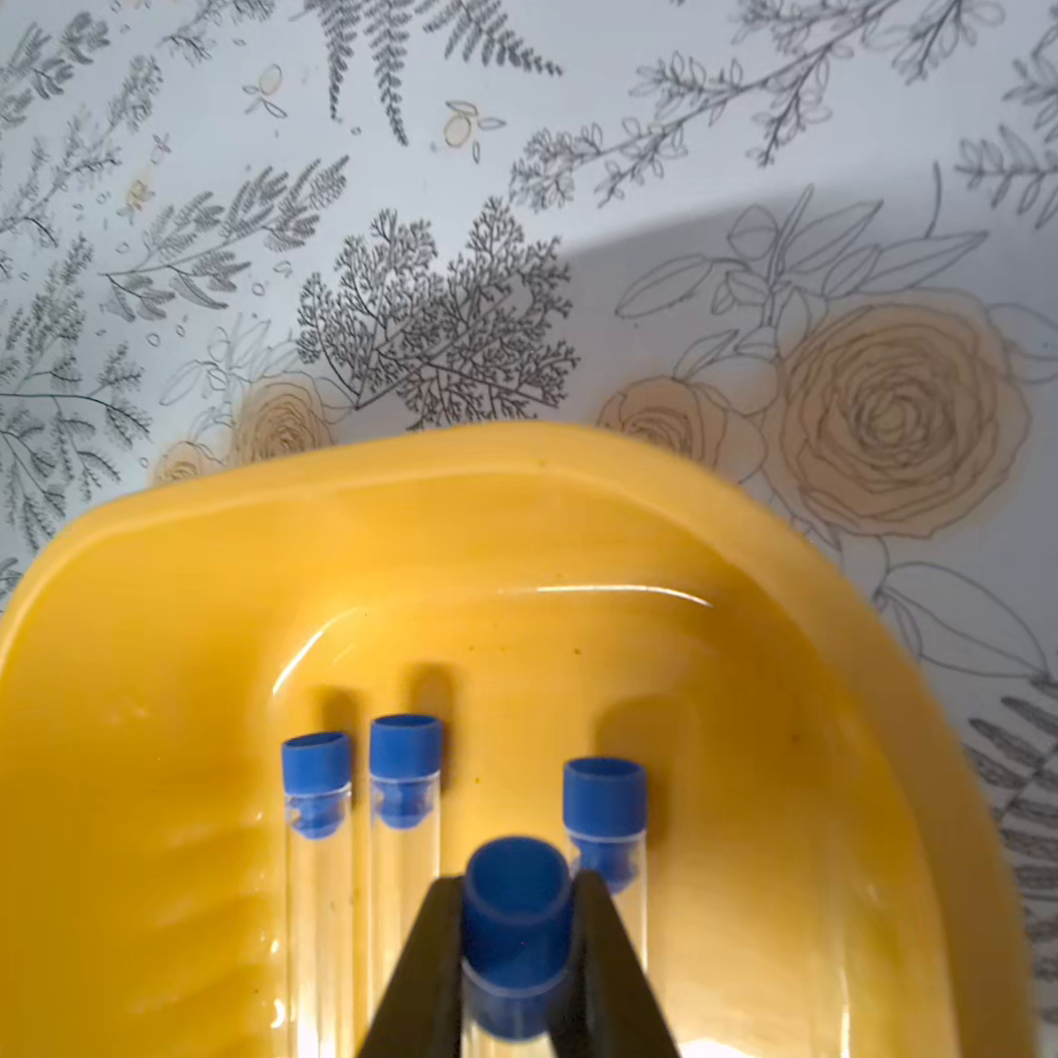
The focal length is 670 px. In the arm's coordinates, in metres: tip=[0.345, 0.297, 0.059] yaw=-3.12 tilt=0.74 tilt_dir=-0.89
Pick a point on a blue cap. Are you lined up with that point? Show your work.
Blue cap: pixel (513, 871)
Where the gripper would land, going straight down: (584, 853)
Offset right in the image ~ 0.004 m
Offset up in the image ~ 0.008 m, after correcting for the viewing angle (in raw pixels, the point is below the landing spot)
Image right, in the arm's axes = (cos(yaw), sin(yaw)) = (cos(-3.12), sin(-3.12)) = (-1.000, -0.022)
Image up, in the arm's axes = (-sin(yaw), cos(yaw)) = (0.022, -1.000)
Move = offset right * image right + offset up * image up = 0.004 * (-1.000, -0.022) + 0.008 * (0.022, -1.000) = (-0.004, -0.008) m
Goal = tip + move = (0.345, 0.297) + (-0.004, -0.008) = (0.341, 0.289) m
Distance to move = sqrt((-0.004)**2 + (-0.008)**2) = 0.009 m
Lined up (within 0.02 m)? 0.009 < 0.02, so yes
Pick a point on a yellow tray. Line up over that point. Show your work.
Yellow tray: pixel (527, 580)
Where the gripper would land, going straight down: (584, 853)
Offset right in the image ~ -0.016 m
Offset up in the image ~ 0.045 m
Image right, in the arm's axes = (cos(yaw), sin(yaw)) = (cos(-3.12), sin(-3.12)) = (-1.000, -0.022)
Image up, in the arm's axes = (-sin(yaw), cos(yaw)) = (0.022, -1.000)
Move = offset right * image right + offset up * image up = -0.016 * (-1.000, -0.022) + 0.045 * (0.022, -1.000) = (0.017, -0.045) m
Goal = tip + move = (0.345, 0.297) + (0.017, -0.045) = (0.362, 0.252) m
Distance to move = sqrt(0.017**2 + (-0.045)**2) = 0.048 m
Lined up already (within 0.02 m)? 0.048 >= 0.02, so no
